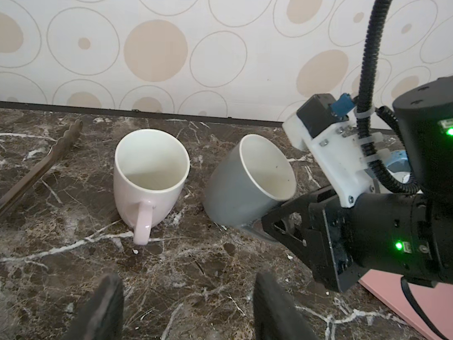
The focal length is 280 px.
Question: If someone named the wrong side of the small white mug at (151, 156) for the grey ceramic mug at (251, 182) from the camera's view, which side would a correction say: right or left?
Answer: right

Question: If the small white mug at (151, 156) were pushed straight away from the grey ceramic mug at (251, 182), which way would it move from the camera's view, left or right?
Answer: left

